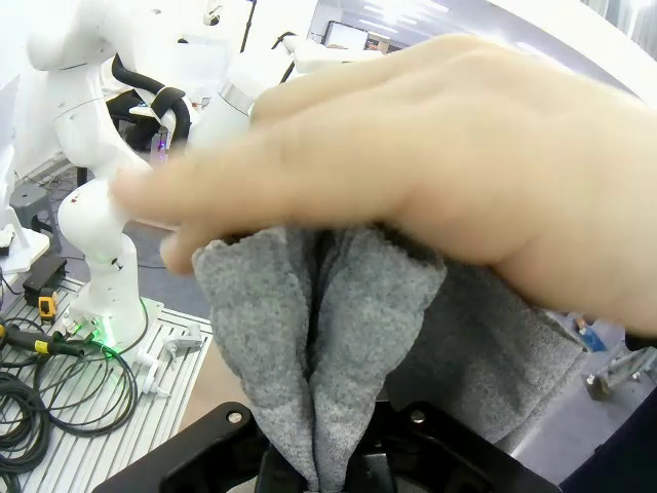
distance from camera to the spot at pixel (x=235, y=296)	7cm
camera depth of the spot at pixel (x=209, y=38)	207cm
the spot at pixel (x=533, y=14) depth (from camera)	310cm
deeper object, the spot at pixel (x=29, y=351) vs the spot at pixel (x=564, y=445)	the spot at pixel (x=564, y=445)
further back: the spot at pixel (x=153, y=399) or the spot at pixel (x=485, y=17)	the spot at pixel (x=485, y=17)
the spot at pixel (x=29, y=351) distance from the spot at pixel (x=564, y=445)	248cm
